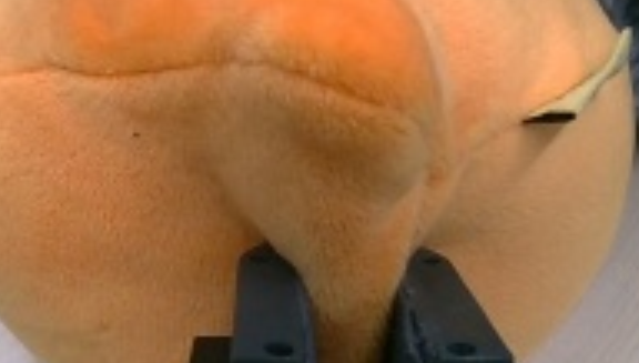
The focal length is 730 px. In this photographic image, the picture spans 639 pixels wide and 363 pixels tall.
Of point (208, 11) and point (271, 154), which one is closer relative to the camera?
point (271, 154)

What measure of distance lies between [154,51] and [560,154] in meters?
0.06

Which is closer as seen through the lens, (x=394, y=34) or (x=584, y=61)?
(x=394, y=34)

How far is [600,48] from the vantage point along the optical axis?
124 mm

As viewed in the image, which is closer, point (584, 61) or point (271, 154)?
point (271, 154)

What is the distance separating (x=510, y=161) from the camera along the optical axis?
0.11m

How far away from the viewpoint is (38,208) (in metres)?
0.12

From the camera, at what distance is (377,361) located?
96 mm

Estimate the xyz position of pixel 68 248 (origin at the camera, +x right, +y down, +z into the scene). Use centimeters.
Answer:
(-4.3, 1.1, 12.0)

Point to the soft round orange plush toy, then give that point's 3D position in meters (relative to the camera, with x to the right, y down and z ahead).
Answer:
(237, 148), at (-0.010, -0.004, 0.090)

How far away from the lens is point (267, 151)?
3.43 inches

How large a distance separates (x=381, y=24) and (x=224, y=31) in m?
0.03

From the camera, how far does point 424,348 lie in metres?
0.08

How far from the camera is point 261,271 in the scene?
9.3 cm

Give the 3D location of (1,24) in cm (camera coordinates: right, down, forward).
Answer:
(-4.4, -2.2, 10.1)

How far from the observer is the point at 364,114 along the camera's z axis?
3.24 inches

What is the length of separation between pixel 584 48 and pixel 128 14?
7.1 cm

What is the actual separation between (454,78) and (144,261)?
0.176 feet
